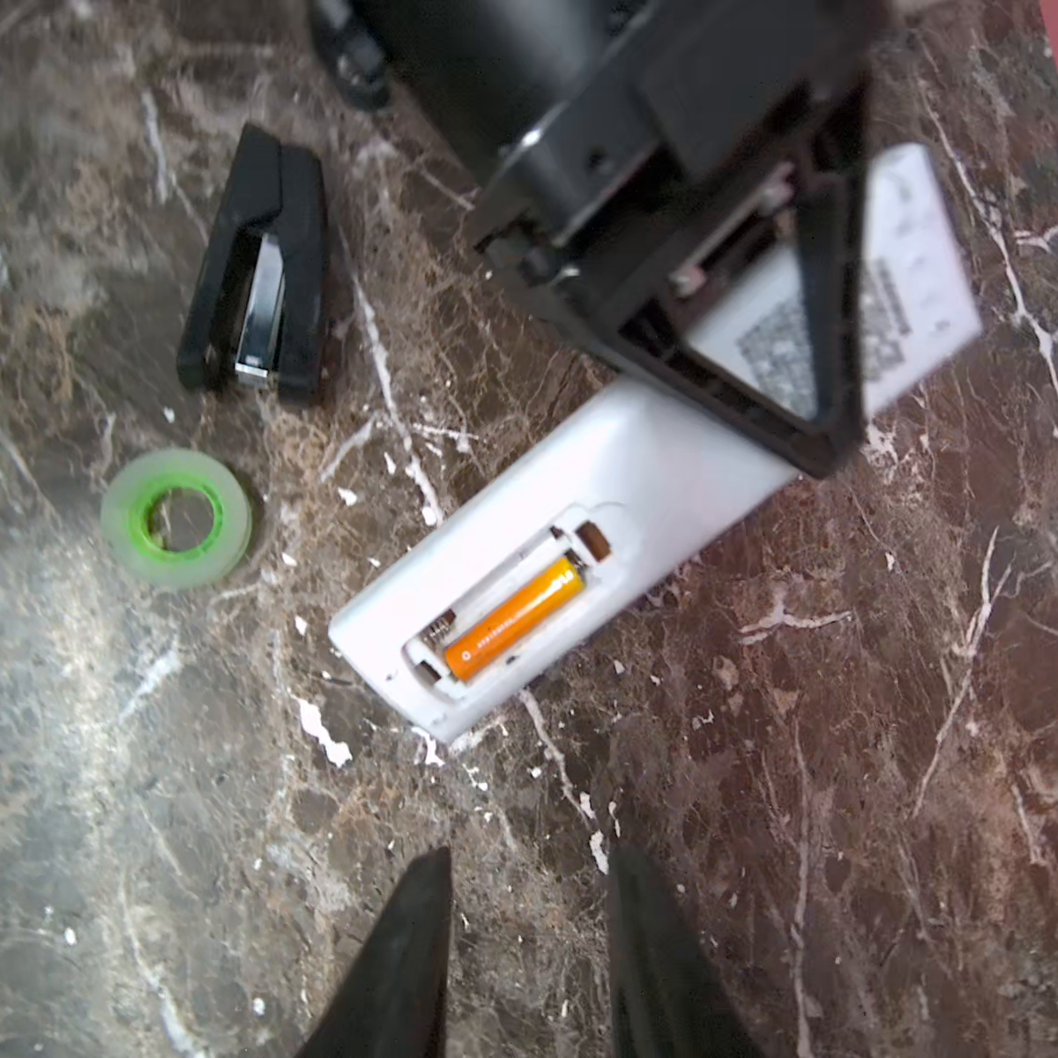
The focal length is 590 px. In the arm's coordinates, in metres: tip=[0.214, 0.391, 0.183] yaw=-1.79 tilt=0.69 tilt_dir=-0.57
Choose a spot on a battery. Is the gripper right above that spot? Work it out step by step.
Battery: at (547, 592)
Where the gripper would land: (410, 745)
Error right in the picture ≈ 0.023 m
Error up in the picture ≈ 0.050 m
Picture right, in the arm's axes = (cos(yaw), sin(yaw)) = (cos(-1.79), sin(-1.79)) = (-0.217, -0.976)
Picture up, in the arm's axes = (-sin(yaw), cos(yaw)) = (0.976, -0.217)
Move = error right · picture right + error up · picture up = 0.023 · (-0.217, -0.976) + 0.050 · (0.976, -0.217) = (0.044, -0.033) m
New position = tip + move = (0.214, 0.391) + (0.044, -0.033) = (0.258, 0.358) m
Distance to move = √(0.044² + (-0.033)²) = 0.055 m
Lined up (within 0.02 m)? 0.055 ≥ 0.02, so no
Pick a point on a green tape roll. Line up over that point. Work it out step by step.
Green tape roll: at (165, 472)
Where the gripper would land: (410, 745)
Error right in the picture ≈ -0.100 m
Error up in the picture ≈ 0.102 m
Picture right, in the arm's axes = (cos(yaw), sin(yaw)) = (cos(-1.79), sin(-1.79)) = (-0.217, -0.976)
Picture up, in the arm's axes = (-sin(yaw), cos(yaw)) = (0.976, -0.217)
Move = error right · picture right + error up · picture up = -0.100 · (-0.217, -0.976) + 0.102 · (0.976, -0.217) = (0.121, 0.075) m
New position = tip + move = (0.214, 0.391) + (0.121, 0.075) = (0.335, 0.466) m
Distance to move = √(0.121² + 0.075²) = 0.142 m
Already lined up (within 0.02 m)? 0.142 ≥ 0.02, so no
